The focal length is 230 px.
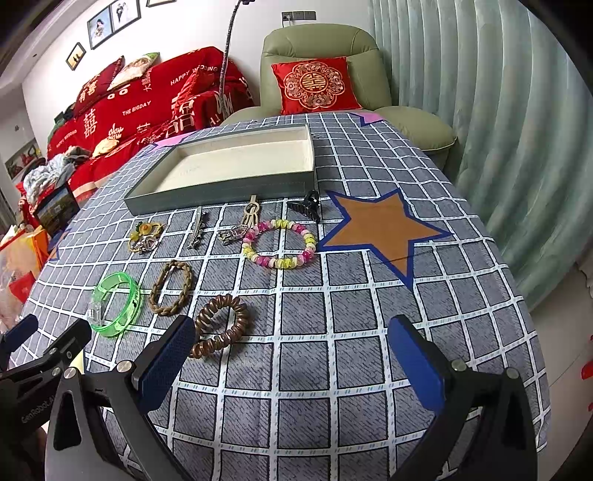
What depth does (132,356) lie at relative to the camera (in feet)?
0.504

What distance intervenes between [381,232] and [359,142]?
0.269m

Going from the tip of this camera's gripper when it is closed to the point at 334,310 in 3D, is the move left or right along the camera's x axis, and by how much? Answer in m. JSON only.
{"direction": "right", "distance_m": 0.033}

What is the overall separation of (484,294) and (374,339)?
0.129 metres

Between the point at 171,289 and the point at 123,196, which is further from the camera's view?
the point at 123,196

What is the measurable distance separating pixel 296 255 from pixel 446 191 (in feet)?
0.816

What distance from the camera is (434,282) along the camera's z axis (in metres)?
0.179

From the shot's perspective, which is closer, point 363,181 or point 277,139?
point 363,181

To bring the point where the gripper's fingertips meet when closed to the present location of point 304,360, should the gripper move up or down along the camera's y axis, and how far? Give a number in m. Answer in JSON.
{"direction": "down", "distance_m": 0.040}

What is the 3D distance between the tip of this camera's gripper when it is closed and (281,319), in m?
0.047

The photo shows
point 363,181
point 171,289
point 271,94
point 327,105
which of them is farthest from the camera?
point 271,94

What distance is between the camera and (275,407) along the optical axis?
0.128 m

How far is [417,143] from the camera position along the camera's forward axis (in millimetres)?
679

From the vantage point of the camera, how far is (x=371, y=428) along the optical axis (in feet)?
0.362

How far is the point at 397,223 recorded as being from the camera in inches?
9.22

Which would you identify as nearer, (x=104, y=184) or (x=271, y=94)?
(x=104, y=184)

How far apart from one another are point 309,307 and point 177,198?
23.0 centimetres

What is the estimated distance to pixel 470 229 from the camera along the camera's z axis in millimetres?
214

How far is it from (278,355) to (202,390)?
0.211ft

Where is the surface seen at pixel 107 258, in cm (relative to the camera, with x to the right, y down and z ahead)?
(-25.7, 0.7, 24.6)

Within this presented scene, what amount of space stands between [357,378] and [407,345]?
7.2 cm

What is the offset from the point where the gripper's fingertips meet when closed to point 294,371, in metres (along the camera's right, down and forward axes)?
(0.002, 0.046, 0.015)

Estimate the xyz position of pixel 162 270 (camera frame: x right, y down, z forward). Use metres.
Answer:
(-0.134, 0.018, 0.213)

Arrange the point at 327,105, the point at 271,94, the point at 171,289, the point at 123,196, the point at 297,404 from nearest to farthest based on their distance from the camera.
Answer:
1. the point at 297,404
2. the point at 171,289
3. the point at 123,196
4. the point at 327,105
5. the point at 271,94

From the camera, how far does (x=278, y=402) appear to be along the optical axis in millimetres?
130

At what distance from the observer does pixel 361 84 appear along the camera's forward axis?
96.2 cm

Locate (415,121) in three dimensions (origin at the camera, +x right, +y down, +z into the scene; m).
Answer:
(0.500, -0.525, 0.699)
